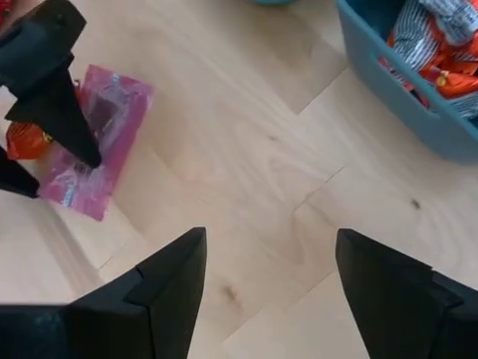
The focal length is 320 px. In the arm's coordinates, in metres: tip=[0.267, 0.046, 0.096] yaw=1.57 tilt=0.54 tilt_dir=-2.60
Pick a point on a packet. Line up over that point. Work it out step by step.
Packet: at (107, 114)
Spot straight below the gripper: (307, 225)
Offset right in the image ≈ -0.153 m
Offset up in the image ≈ 0.084 m
Image right, in the arm's axes = (cos(yaw), sin(yaw)) = (cos(1.57), sin(1.57)) = (0.001, 1.000)
Image up, in the arm's axes = (-sin(yaw), cos(yaw)) = (-1.000, 0.001)
Move = offset right × image right + offset up × image up = -0.153 × (0.001, 1.000) + 0.084 × (-1.000, 0.001) = (-0.084, -0.153) m
Target = tip + move = (0.267, 0.046) + (-0.084, -0.153) = (0.183, -0.107) m
Length of the move = √((-0.084)² + (-0.153)²) = 0.175 m
Lined up before the move (within 0.02 m)? 0.175 ≥ 0.02, so no
